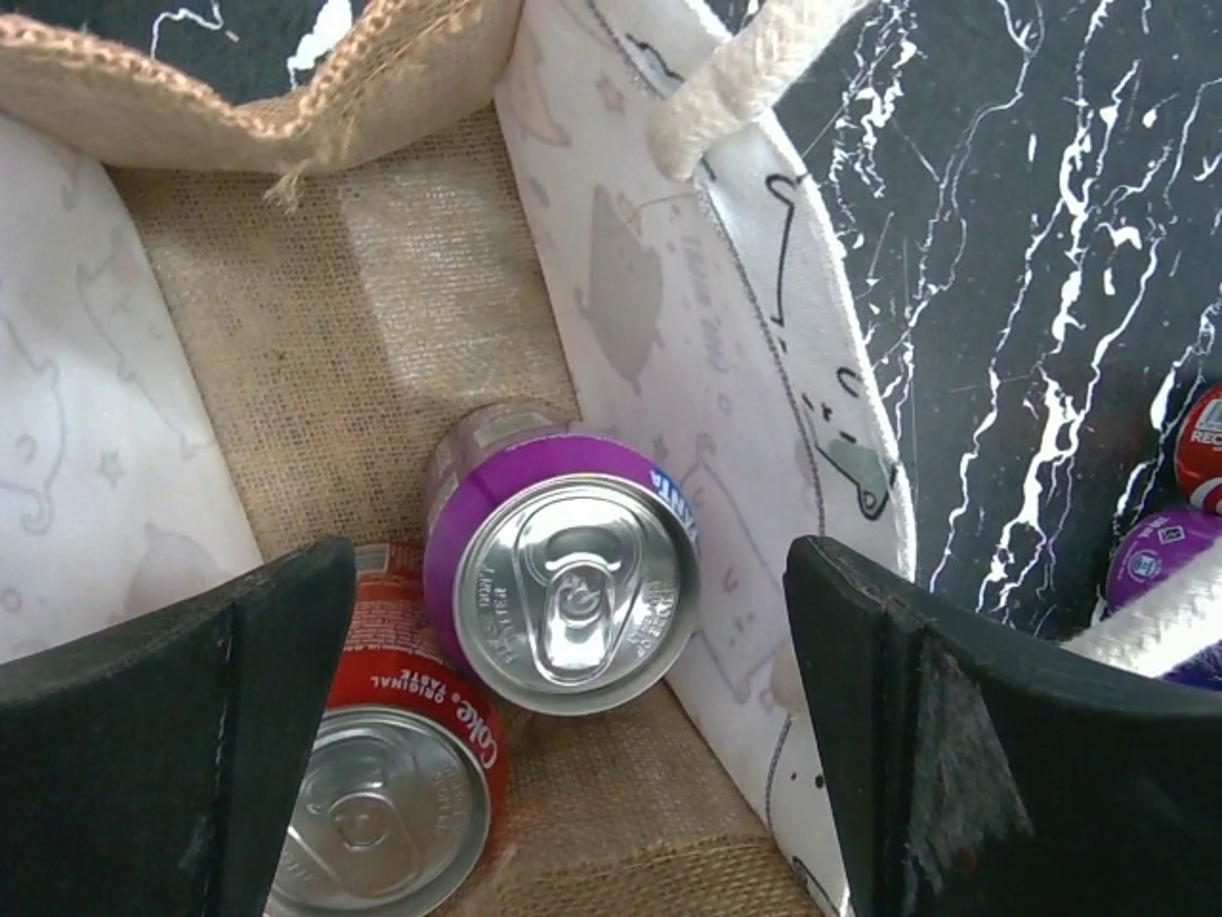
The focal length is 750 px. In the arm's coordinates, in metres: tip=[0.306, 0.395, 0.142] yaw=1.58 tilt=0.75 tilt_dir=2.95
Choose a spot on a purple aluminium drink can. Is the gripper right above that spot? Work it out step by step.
Purple aluminium drink can: pixel (562, 568)
Spot straight below the gripper: (564, 539)
Error right in the picture ≈ -0.001 m
Error up in the picture ≈ -0.006 m
Picture right, in the arm's axes = (cos(yaw), sin(yaw)) = (cos(1.58), sin(1.58)) = (-0.009, 1.000)
Picture up, in the arm's axes = (-sin(yaw), cos(yaw)) = (-1.000, -0.009)
Move = error right × picture right + error up × picture up = -0.001 × (-0.009, 1.000) + (-0.006) × (-1.000, -0.009) = (0.006, -0.001) m
Target = tip + move = (0.306, 0.395) + (0.006, -0.001) = (0.312, 0.394) m
Length of the move = √(0.006² + (-0.001)²) = 0.006 m
Lined up (within 0.02 m)? 0.006 < 0.02, so yes
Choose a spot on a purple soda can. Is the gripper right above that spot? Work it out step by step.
Purple soda can: pixel (1169, 535)
Spot straight below the gripper: (564, 539)
Error right in the picture ≈ 0.276 m
Error up in the picture ≈ -0.038 m
Picture right, in the arm's axes = (cos(yaw), sin(yaw)) = (cos(1.58), sin(1.58)) = (-0.009, 1.000)
Picture up, in the arm's axes = (-sin(yaw), cos(yaw)) = (-1.000, -0.009)
Move = error right × picture right + error up × picture up = 0.276 × (-0.009, 1.000) + (-0.038) × (-1.000, -0.009) = (0.036, 0.276) m
Target = tip + move = (0.306, 0.395) + (0.036, 0.276) = (0.342, 0.671) m
Length of the move = √(0.036² + 0.276²) = 0.278 m
Lined up (within 0.02 m)? 0.278 ≥ 0.02, so no
